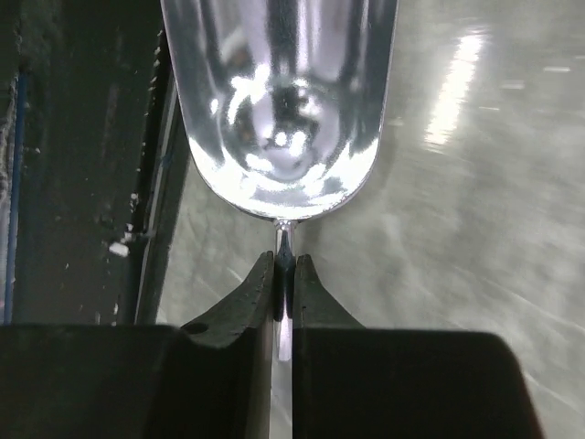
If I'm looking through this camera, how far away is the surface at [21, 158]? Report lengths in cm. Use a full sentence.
The surface at [21, 158] appears at a camera distance of 16.9 centimetres.
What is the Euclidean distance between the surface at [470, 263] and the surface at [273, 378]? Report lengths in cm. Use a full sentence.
distance from the surface at [470, 263] to the surface at [273, 378] is roughly 12.6 centimetres
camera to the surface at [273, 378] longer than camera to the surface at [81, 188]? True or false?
False
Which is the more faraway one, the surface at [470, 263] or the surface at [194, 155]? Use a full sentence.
Looking at the surface at [470, 263] and the surface at [194, 155], the one further back is the surface at [470, 263].
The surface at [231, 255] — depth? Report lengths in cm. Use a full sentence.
The distance between the lens and the surface at [231, 255] is 16.8 centimetres.
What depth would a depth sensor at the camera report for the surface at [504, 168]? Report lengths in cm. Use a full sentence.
From the viewpoint of this photo, the surface at [504, 168] is 14.1 centimetres away.
